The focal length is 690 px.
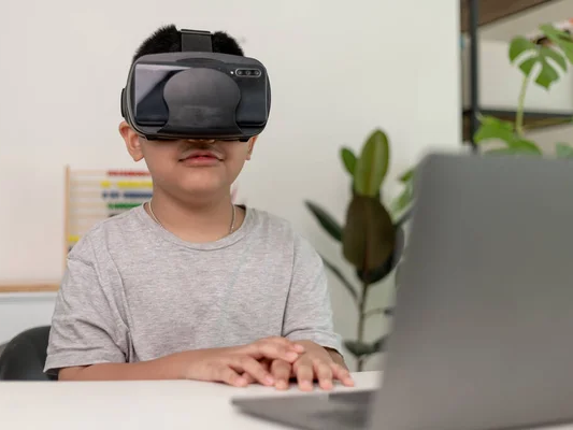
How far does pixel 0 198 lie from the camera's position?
2467 millimetres

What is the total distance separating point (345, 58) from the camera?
2914mm

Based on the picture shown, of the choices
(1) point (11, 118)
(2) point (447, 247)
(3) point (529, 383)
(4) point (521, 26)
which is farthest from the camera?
(4) point (521, 26)

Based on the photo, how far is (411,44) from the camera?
3016 mm

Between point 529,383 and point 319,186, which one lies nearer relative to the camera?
point 529,383

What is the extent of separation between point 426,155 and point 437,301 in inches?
3.4

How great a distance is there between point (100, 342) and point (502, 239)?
0.83 m

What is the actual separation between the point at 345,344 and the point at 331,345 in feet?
4.92

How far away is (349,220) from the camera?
2.61 m

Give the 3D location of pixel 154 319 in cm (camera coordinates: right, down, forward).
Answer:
(-22, 18, 117)

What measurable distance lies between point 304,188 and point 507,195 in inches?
96.7

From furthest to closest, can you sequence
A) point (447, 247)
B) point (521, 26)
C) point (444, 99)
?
point (521, 26) → point (444, 99) → point (447, 247)

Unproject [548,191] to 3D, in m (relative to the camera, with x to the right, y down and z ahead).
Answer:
(0.15, -0.01, 0.40)

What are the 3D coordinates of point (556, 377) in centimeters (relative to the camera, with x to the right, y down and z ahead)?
(18, 11, 46)

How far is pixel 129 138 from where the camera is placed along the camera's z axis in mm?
1270

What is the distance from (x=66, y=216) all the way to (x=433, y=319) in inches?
88.4

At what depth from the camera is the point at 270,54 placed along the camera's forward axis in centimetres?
279

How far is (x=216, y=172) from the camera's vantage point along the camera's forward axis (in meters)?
1.13

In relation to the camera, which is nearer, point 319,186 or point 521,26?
point 319,186

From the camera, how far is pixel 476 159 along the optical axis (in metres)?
0.37

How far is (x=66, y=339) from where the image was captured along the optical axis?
108 centimetres

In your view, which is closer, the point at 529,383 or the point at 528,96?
the point at 529,383

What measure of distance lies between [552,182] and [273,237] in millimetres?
915
